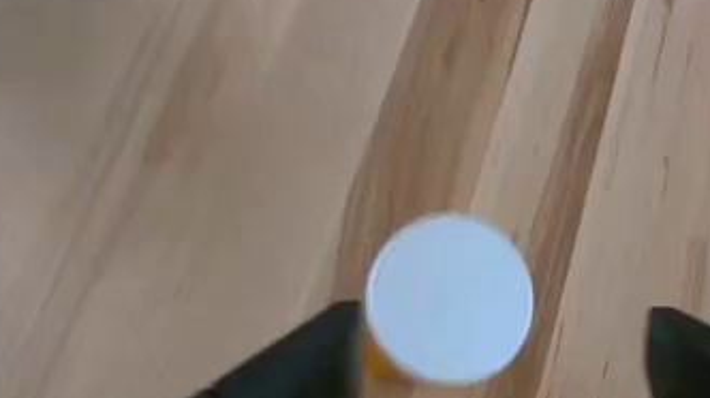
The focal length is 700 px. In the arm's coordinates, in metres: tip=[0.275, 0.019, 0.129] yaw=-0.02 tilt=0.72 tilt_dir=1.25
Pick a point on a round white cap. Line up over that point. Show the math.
Round white cap: at (450, 283)
Spot straight below the gripper: (422, 388)
Offset right in the image ≈ 0.006 m
Offset up in the image ≈ 0.027 m
Image right, in the arm's axes = (cos(yaw), sin(yaw)) = (cos(-0.02), sin(-0.02)) = (1.000, -0.020)
Image up, in the arm's axes = (-sin(yaw), cos(yaw)) = (0.020, 1.000)
Move = offset right × image right + offset up × image up = 0.006 × (1.000, -0.020) + 0.027 × (0.020, 1.000) = (0.007, 0.027) m
Goal = tip + move = (0.275, 0.019) + (0.007, 0.027) = (0.282, 0.046) m
Distance to move = √(0.007² + 0.027²) = 0.028 m
Lined up before moving (within 0.02 m)? 0.028 ≥ 0.02, so no
